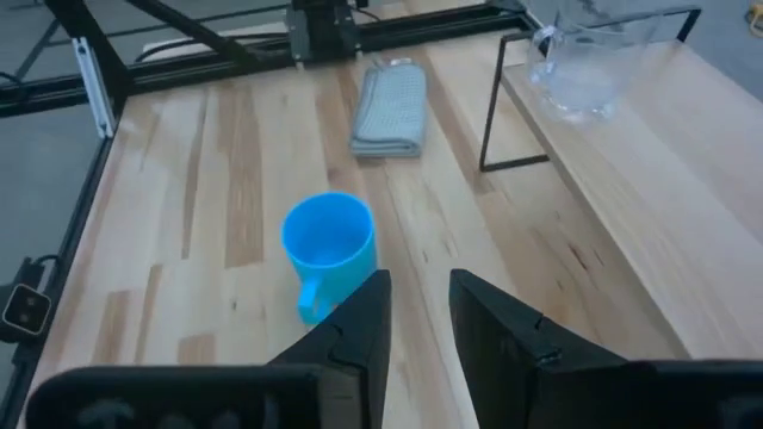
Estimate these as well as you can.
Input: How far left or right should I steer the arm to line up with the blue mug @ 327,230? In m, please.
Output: left by 0.070
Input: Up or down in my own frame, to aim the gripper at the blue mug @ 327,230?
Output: down
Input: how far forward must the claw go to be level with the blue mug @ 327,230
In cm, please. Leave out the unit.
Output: 28.6
